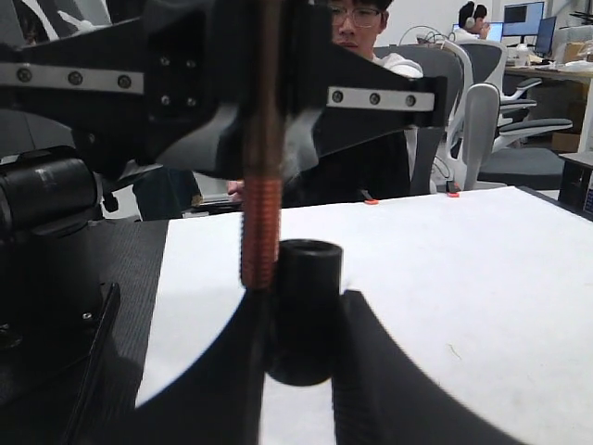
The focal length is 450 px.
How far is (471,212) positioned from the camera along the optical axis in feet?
2.294

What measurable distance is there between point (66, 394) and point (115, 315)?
11.6 cm

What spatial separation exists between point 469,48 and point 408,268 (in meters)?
2.826

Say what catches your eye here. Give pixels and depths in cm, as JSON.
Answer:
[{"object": "black cylindrical sleeve", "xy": [306, 279], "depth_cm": 10.7}]

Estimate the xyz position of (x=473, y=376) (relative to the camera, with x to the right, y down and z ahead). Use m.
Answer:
(0.136, 0.139, 0.362)

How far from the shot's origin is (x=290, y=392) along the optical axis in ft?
1.154

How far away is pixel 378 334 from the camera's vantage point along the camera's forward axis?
0.305 ft

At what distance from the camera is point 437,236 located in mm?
617

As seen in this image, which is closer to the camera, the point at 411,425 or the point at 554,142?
the point at 411,425

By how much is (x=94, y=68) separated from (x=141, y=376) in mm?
309

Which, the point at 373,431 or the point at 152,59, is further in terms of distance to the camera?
the point at 152,59

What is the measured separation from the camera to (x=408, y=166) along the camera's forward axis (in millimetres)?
966

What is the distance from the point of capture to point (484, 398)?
13.39 inches

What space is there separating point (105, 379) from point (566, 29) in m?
3.680

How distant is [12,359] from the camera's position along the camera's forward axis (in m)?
0.386

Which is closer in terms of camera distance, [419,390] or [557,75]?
[419,390]

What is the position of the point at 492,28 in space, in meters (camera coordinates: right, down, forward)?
(1.568, -1.425, 3.743)

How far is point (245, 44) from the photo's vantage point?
9.9 centimetres
